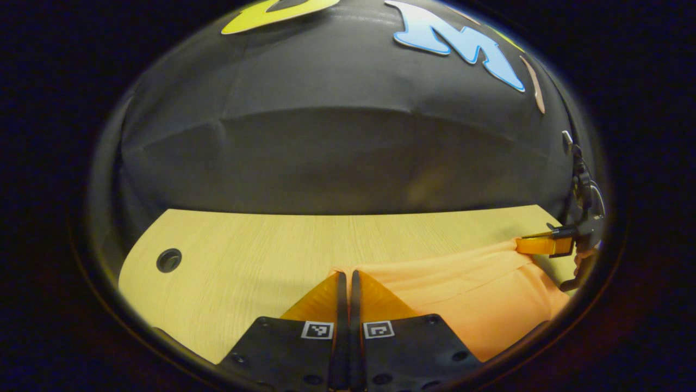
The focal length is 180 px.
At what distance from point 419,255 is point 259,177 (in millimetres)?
273

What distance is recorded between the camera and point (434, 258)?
0.195 metres

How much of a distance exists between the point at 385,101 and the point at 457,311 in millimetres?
323

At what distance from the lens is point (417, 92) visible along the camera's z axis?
21.2 centimetres

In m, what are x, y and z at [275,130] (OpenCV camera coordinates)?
(-0.108, -0.117, 0.223)

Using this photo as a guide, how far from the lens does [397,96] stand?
215 mm

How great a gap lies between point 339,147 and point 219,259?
249mm

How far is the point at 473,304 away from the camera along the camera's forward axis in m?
0.123

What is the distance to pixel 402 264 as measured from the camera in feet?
0.611

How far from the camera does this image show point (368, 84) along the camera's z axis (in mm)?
203

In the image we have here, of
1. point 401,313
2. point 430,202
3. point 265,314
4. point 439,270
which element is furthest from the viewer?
point 430,202

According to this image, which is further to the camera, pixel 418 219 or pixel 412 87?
pixel 418 219

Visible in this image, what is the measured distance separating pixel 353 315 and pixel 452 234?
0.240 m

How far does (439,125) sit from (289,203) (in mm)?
296

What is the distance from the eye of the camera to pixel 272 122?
217mm

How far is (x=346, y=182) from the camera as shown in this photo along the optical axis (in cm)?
27.3

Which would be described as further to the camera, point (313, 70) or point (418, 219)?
point (418, 219)

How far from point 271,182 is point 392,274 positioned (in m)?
0.232

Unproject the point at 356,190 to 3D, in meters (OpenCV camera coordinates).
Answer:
(0.013, -0.017, 0.281)

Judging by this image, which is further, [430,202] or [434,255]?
[430,202]

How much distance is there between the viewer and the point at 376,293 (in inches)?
4.12

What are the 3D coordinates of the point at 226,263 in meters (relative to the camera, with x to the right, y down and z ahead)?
(-0.156, 0.092, 0.168)

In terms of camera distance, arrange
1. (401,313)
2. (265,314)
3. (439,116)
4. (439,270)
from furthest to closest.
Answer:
(439,116) > (439,270) > (265,314) > (401,313)
